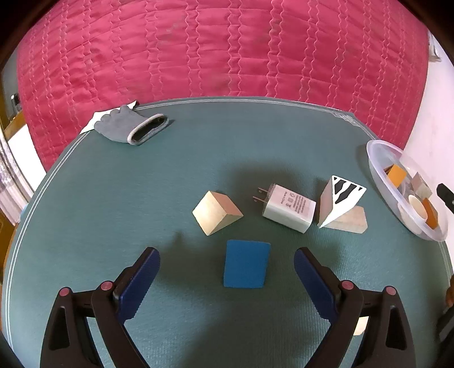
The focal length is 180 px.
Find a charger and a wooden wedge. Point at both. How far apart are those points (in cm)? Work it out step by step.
Charger: at (288, 208), depth ≈ 14.2 cm
Wooden wedge: at (216, 212), depth ≈ 14.6 cm
Gap in the image plane ≈ 6.1 cm
Depth gap = 14.6 - 14.2 = 0.4 cm
Straight-line distance = √(gap in the image plane² + depth gap²) = √(6.1² + 0.4²) = 6.1 cm
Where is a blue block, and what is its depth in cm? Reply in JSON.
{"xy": [246, 264], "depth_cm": 11.6}
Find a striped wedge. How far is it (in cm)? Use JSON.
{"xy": [342, 202], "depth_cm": 12.0}
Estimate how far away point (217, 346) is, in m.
0.089
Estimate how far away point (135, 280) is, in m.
0.074
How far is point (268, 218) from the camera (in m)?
0.156
